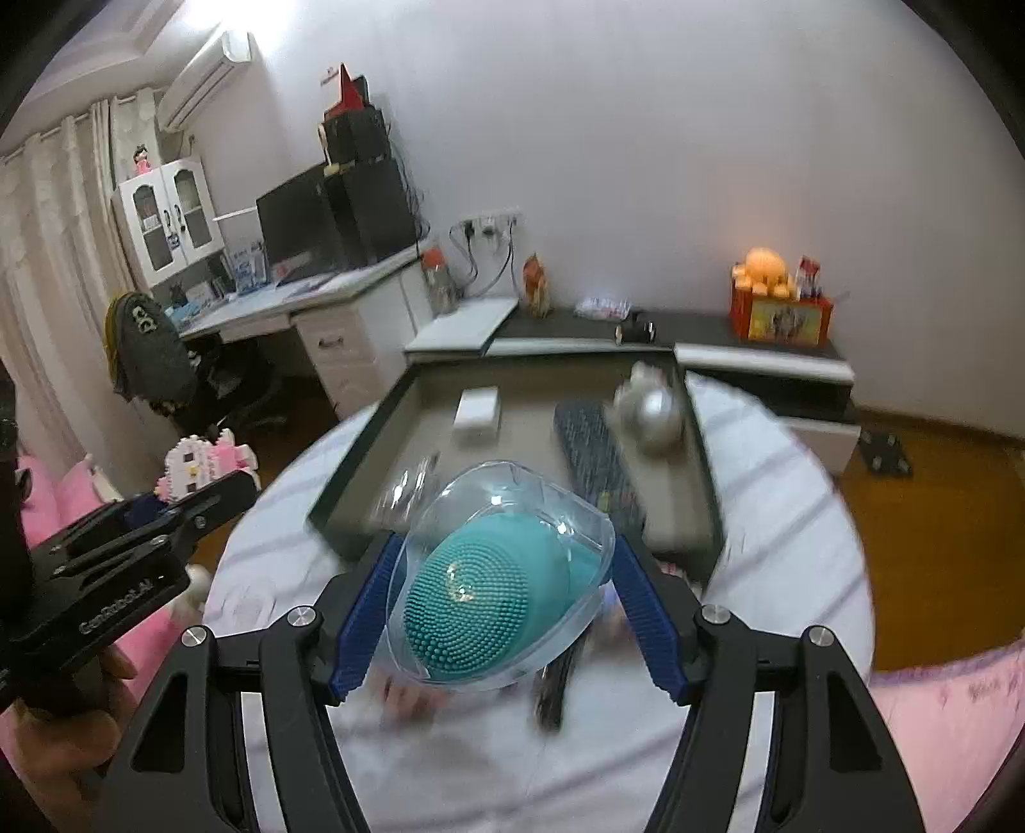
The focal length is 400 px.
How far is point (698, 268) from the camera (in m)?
1.15
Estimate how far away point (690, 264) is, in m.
1.15
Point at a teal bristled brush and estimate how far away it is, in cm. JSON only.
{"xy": [494, 584], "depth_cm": 10.1}
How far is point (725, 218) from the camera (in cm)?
100.4
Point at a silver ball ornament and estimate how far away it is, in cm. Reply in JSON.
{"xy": [647, 407], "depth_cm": 31.4}
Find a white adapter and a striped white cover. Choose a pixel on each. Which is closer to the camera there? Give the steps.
White adapter: at (478, 411), depth ≈ 38.2 cm
Striped white cover: at (788, 513), depth ≈ 24.3 cm
Comparison: 24.3 < 38.2
Closer to the camera: striped white cover
